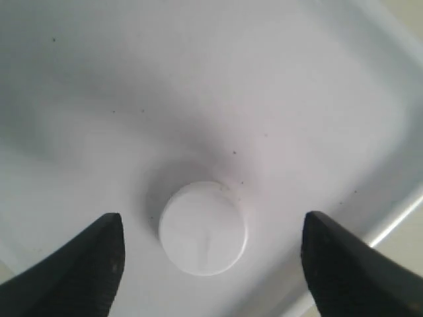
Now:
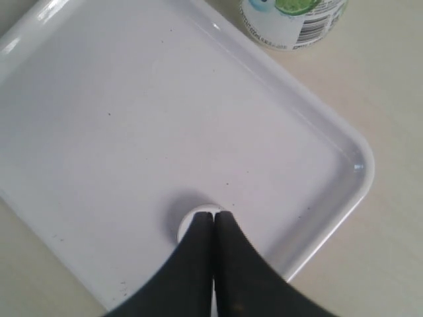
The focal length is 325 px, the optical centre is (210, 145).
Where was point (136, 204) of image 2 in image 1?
[101, 179]
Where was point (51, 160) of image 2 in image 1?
out of view
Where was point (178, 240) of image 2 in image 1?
[163, 232]
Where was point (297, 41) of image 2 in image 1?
out of view
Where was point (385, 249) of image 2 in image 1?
out of view
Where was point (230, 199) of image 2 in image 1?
[238, 175]
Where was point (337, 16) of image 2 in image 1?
out of view
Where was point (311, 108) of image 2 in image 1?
[373, 33]
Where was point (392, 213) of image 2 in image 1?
out of view
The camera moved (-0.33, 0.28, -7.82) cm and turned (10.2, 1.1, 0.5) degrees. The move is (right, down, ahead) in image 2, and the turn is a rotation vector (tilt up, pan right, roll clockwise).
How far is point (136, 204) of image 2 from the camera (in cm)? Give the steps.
Match in image 1: (101, 179)
Lens distortion: small
Without the rotation = (101, 179) rotated by (-10.2, -1.1, -0.5) degrees = (91, 241)
Shift in x = 91 − 136 = -45 px
Pixels from centre = 91 − 210 = -119 px
Depth = (focal length × move right − pixels from centre × move ahead) / shift = (325 × (-0.33) − (-119) × (-7.82)) / (-45) = (-107.25 − 930.58) / (-45) = -1037.83 / (-45) = 23.1 cm
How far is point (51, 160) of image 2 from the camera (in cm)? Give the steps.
Match in image 1: out of view, so can't triangulate
Depth ≈ 23.5 cm
